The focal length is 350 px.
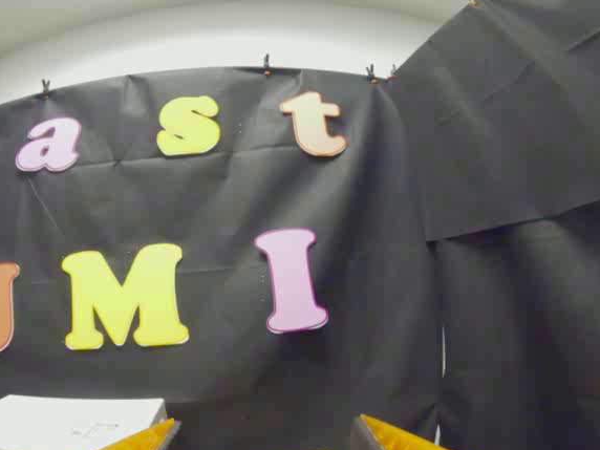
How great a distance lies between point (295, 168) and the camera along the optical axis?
973 millimetres

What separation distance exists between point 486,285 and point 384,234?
0.333 metres

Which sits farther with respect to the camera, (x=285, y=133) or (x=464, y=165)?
(x=285, y=133)

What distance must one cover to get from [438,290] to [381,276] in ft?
0.595

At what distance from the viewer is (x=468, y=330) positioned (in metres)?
0.765

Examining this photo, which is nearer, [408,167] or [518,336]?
[518,336]

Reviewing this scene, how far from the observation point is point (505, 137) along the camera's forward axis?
27.18 inches

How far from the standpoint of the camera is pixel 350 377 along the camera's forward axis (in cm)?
81.7

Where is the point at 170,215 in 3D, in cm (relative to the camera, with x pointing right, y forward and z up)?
(-34.7, 86.7, 3.9)

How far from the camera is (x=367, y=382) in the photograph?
813 mm

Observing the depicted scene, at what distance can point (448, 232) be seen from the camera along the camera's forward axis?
34.16 inches

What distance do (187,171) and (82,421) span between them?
30.06 inches

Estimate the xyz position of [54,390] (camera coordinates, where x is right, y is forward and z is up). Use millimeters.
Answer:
(-670, 623, -481)

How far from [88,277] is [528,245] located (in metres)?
1.103

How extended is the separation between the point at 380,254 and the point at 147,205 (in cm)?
66.4

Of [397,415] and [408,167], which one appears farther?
[408,167]

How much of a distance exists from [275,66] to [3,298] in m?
1.257

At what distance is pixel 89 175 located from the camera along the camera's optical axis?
0.845 meters

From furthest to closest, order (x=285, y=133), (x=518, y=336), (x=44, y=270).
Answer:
(x=285, y=133) > (x=44, y=270) > (x=518, y=336)

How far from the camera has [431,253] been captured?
93.4 cm

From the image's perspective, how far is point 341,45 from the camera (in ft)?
4.136

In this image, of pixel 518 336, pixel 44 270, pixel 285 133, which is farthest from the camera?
pixel 285 133

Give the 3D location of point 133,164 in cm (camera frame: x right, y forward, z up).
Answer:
(-47.1, 88.9, 22.4)
